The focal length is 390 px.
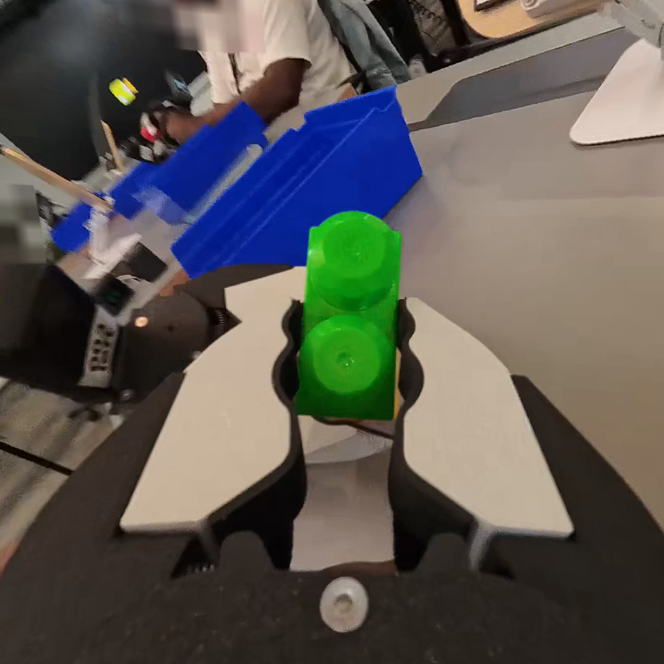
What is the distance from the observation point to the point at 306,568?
9.84 inches

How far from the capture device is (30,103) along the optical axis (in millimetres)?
3043

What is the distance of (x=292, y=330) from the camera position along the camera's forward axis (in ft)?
0.395

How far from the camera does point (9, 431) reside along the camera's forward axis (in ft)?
11.006

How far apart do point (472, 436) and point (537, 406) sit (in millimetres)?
19

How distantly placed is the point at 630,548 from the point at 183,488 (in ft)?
0.234

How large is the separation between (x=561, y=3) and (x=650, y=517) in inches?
12.78

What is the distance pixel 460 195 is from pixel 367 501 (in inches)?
12.40

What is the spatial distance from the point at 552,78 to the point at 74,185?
3.402 feet

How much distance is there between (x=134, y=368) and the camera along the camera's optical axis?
0.707ft

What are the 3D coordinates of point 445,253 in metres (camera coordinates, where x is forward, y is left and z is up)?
(0.361, -0.106, 0.072)

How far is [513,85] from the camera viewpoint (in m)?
0.487

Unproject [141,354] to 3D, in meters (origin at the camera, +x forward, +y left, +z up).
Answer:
(0.217, 0.102, -0.012)

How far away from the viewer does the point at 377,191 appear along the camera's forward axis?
44.6 centimetres

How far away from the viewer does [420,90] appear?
660mm

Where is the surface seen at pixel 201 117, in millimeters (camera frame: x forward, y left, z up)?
(1084, 351, 580)

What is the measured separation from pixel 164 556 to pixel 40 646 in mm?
15

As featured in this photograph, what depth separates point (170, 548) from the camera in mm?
60
